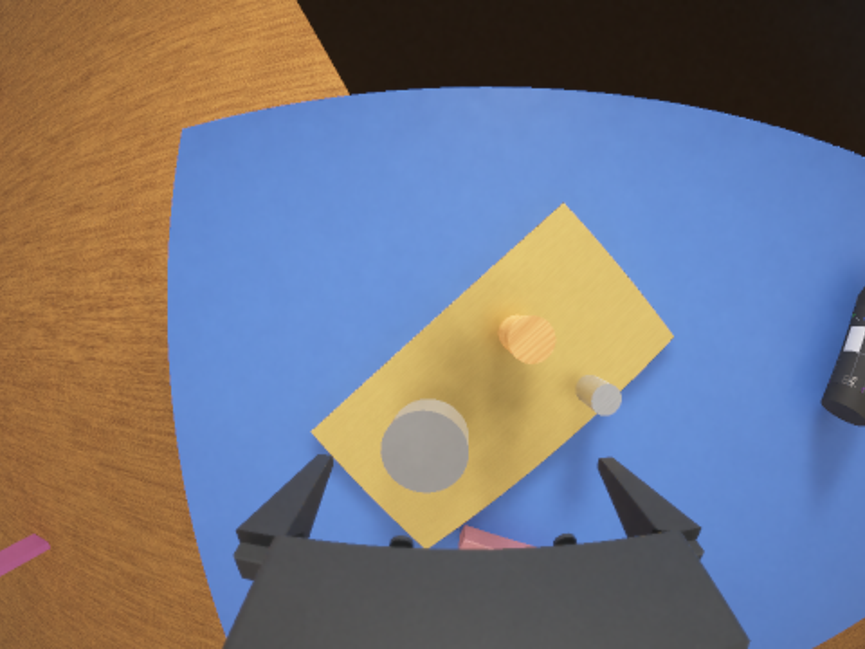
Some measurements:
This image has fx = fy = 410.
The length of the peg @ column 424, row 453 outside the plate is 2.9 centimetres.
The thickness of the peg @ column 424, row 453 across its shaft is 4.8 centimetres.
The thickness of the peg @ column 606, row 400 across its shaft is 1.7 centimetres.
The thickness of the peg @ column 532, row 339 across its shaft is 2.2 centimetres.
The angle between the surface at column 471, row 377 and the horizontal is 0°.
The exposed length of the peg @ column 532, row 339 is 5.8 centimetres.
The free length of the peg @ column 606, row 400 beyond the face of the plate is 3.4 centimetres.
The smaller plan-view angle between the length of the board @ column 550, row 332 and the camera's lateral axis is 42°.
